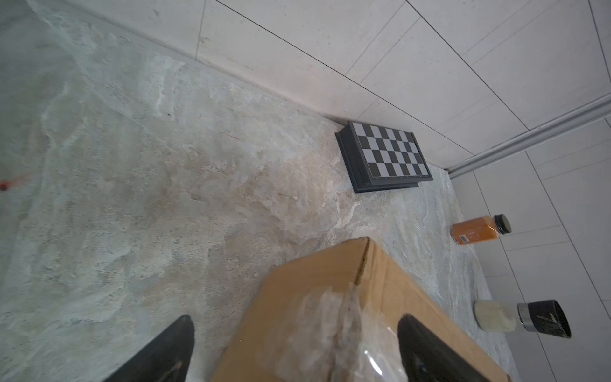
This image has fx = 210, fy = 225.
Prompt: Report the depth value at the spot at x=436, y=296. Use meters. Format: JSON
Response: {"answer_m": 0.436}

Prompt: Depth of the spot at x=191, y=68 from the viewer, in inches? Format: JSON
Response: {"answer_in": 12.0}

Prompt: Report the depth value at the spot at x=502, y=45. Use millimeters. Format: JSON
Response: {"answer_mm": 358}

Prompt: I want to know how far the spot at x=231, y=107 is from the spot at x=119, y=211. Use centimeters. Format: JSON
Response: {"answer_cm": 19.5}

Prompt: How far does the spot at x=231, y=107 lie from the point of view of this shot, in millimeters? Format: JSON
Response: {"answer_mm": 319}

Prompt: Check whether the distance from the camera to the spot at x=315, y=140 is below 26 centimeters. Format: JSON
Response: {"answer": false}

